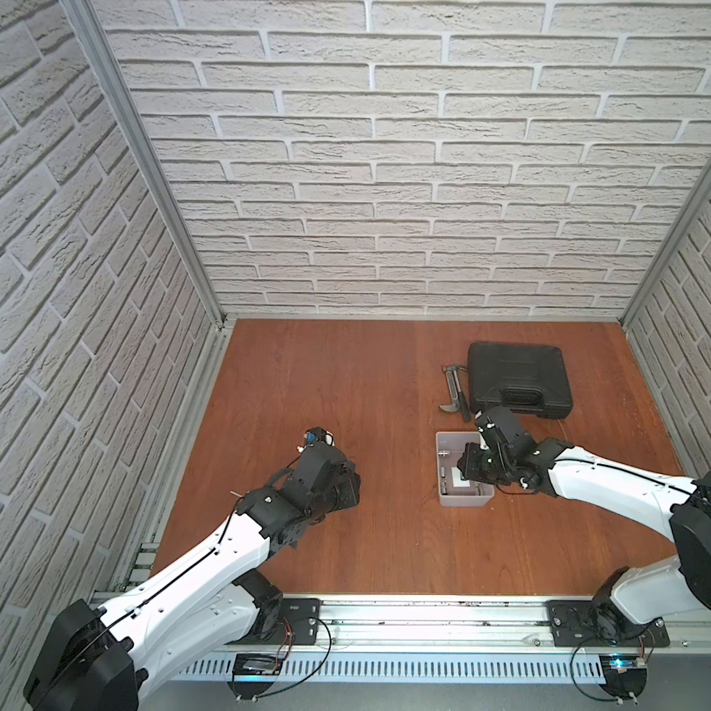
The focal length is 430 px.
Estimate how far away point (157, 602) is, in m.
0.451
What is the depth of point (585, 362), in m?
1.134
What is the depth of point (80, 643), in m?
0.443
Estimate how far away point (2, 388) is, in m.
0.586
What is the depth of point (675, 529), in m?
0.449
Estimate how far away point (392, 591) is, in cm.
79.7
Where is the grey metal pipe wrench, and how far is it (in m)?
(459, 404), 1.038 m
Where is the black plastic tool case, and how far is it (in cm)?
(504, 378), 103.8 cm
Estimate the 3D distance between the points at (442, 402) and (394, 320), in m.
0.326
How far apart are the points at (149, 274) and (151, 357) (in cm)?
18.1
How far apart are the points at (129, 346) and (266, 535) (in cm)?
55.0
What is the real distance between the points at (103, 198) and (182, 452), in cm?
54.6
